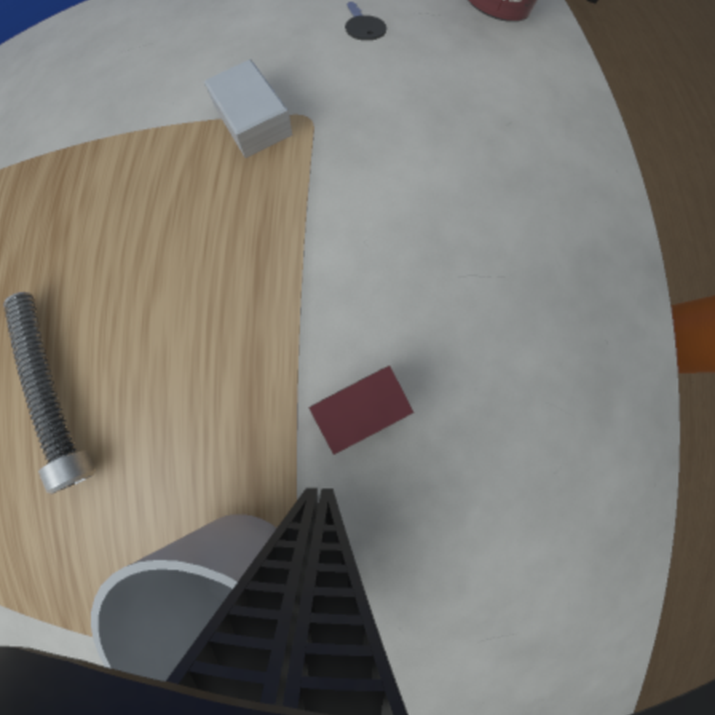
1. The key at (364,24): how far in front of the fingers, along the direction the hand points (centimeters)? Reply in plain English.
Moving straight along its axis, the tool tip reaches the level of the key at (364,24) after 17.3 centimeters.
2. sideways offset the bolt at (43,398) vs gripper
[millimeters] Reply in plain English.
Relative to the jaws, the side-to-side position of the bolt at (43,398) is 156 millimeters left.
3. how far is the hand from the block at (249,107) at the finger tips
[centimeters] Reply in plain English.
The gap from the gripper tips to the block at (249,107) is around 18.6 centimeters.
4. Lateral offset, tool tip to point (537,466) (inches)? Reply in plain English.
The lateral shift required before the jaws line up with point (537,466) is 4.0 inches right.
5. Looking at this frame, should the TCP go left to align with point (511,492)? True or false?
false
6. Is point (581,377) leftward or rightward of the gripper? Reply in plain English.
Aligning the TCP with point (581,377) requires a shift to the right.
